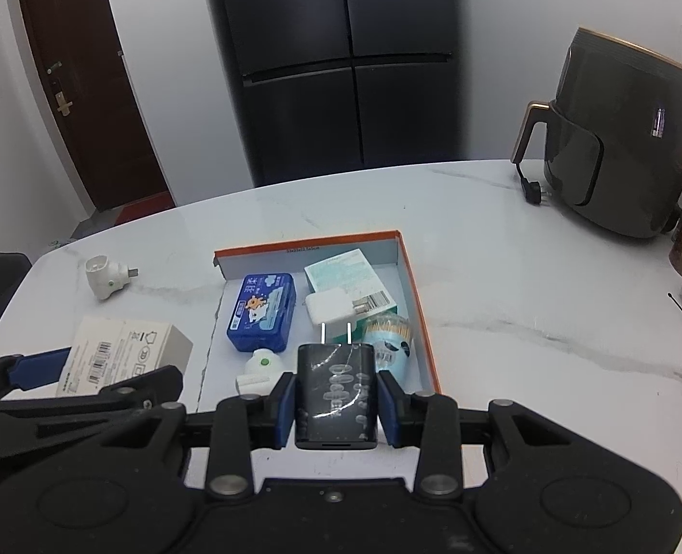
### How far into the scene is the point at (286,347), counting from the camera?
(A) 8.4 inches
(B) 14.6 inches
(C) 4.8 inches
(B)

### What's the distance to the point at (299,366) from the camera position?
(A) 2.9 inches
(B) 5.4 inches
(B)

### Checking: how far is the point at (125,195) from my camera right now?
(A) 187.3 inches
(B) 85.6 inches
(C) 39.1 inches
(B)

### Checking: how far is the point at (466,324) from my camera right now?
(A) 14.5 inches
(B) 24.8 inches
(A)

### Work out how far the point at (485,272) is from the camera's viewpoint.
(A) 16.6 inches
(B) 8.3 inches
(A)

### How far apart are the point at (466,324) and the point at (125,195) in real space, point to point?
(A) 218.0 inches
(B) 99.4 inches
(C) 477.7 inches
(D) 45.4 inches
(B)

